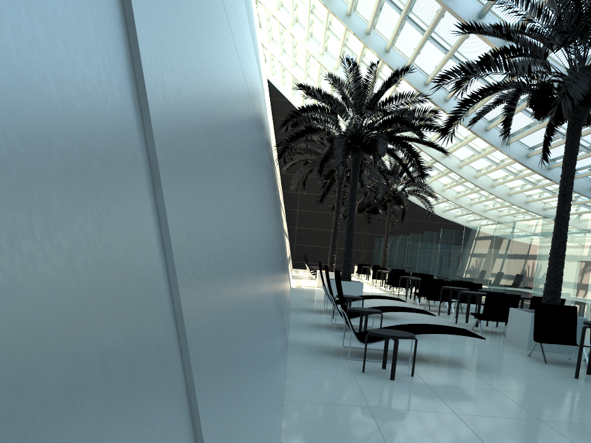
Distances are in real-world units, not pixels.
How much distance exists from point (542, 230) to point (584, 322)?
5446 millimetres

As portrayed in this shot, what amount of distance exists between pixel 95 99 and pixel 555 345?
998 cm

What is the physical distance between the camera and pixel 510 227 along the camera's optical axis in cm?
1515

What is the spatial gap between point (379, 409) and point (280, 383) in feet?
3.12

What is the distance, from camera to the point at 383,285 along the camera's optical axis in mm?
27030

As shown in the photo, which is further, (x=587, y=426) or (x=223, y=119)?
(x=587, y=426)

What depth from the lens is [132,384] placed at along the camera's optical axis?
915 mm

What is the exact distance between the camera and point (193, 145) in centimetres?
191

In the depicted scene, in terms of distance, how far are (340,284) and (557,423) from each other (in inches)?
124

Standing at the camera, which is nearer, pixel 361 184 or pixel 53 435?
pixel 53 435

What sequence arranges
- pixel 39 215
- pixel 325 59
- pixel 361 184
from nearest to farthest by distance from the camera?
pixel 39 215 → pixel 361 184 → pixel 325 59

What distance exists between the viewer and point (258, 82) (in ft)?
41.3

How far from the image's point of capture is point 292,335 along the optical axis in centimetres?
880

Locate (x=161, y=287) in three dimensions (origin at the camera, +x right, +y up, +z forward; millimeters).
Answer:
(-301, -146, 1230)

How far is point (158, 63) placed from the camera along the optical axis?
155 centimetres

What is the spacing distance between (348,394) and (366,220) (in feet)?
106

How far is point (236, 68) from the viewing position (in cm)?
516

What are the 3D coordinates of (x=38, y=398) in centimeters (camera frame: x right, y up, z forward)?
(-29, -20, 60)

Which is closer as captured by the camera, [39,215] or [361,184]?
[39,215]

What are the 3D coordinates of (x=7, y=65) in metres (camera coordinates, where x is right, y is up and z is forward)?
(-0.34, 0.18, 0.70)

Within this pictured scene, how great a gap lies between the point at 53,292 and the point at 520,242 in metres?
15.2

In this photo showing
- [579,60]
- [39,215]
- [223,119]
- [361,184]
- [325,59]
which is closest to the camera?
[39,215]

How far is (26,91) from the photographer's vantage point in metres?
0.74
